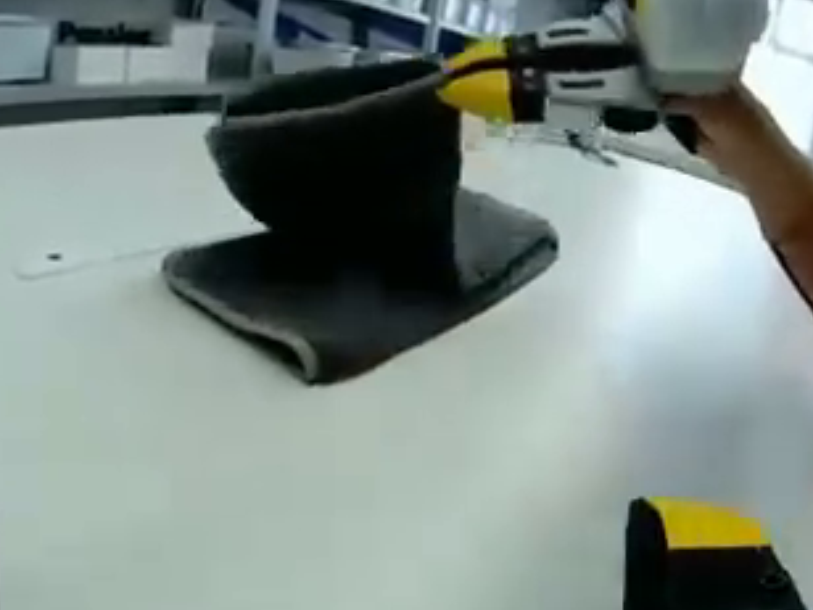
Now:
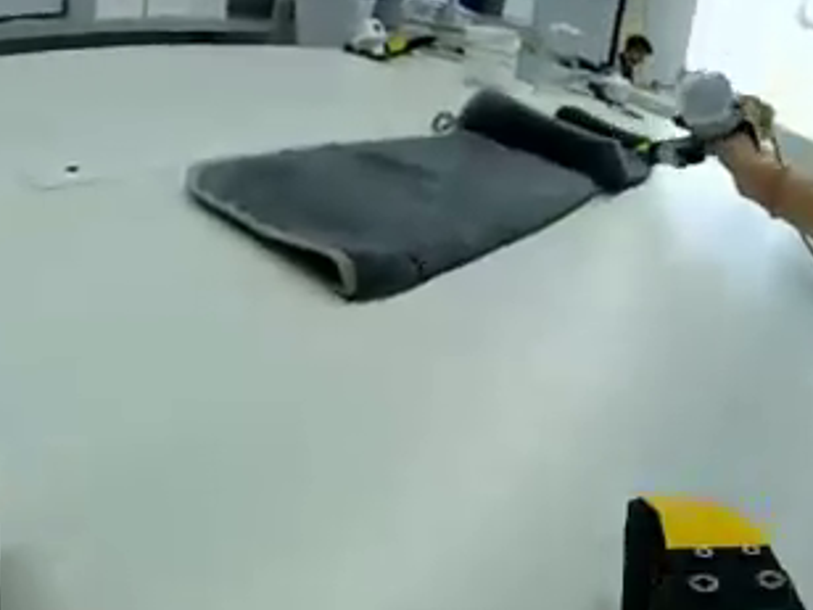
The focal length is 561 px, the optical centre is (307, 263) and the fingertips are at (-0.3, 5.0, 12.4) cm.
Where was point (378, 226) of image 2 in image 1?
[339, 313]
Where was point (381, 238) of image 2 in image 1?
[341, 326]
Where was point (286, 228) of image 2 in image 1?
[254, 317]
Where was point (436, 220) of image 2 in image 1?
[394, 305]
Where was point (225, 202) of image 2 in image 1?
[197, 290]
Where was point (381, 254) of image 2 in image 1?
[341, 341]
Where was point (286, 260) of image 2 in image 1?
[254, 347]
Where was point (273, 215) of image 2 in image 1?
[242, 303]
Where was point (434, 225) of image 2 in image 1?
[392, 310]
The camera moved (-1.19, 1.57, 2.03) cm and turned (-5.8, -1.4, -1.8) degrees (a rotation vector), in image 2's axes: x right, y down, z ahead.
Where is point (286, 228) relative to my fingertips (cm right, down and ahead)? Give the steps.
In image 1: (254, 317)
Lens distortion: small
Without the rotation = (254, 317) rotated by (5.8, 1.4, 1.8) degrees = (267, 259)
Disparity in y = 259 - 228 = 31 px
Pixels from centre = 259 - 263 = -4 px
Depth = (focal length * move down - pixels from centre * move ahead) / disparity = (561 * 1.57 - (-4) * 2.03) / 31 = (880.77 - (-8.12)) / 31 = 888.89 / 31 = 28.7 cm
Right of the camera = (x - centre x) * depth / focal length = (286 - 307) * 28.7 / 561 = -1.1 cm
Down from the camera = (y - centre y) * depth / focal length = (228 - 263) * 28.7 / 561 = -1.8 cm
From the fingertips = (right, down, depth) - fingertips = (-1.1, -1.8, 28.7) - (-0.3, 5.0, 12.4) = (-0.8, -6.8, 16.3) cm
Between the fingers? no
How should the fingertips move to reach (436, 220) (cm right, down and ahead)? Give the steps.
In image 1: (394, 305)
Lens distortion: too large to triangulate
Depth by eye ~ 33.9 cm
Right of the camera ~ 8.0 cm
Down from the camera ~ -2.7 cm
From the fingertips = (right, down, depth) - fingertips = (8.0, -2.7, 33.9) - (-0.3, 5.0, 12.4) = (8.3, -7.7, 21.5) cm
Between the fingers? no
